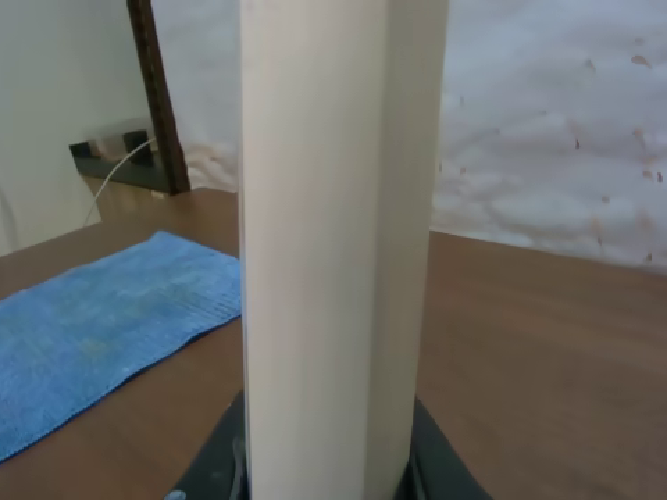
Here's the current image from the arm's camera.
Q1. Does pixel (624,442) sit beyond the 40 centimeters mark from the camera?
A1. no

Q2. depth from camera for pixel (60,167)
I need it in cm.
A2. Roughly 159 centimeters from the viewpoint.

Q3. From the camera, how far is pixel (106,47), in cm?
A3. Roughly 160 centimeters from the viewpoint.

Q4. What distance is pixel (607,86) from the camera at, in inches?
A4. Looks like 16 inches.

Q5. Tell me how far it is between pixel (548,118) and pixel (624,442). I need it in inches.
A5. It comes to 12 inches.

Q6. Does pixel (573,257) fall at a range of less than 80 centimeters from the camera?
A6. yes

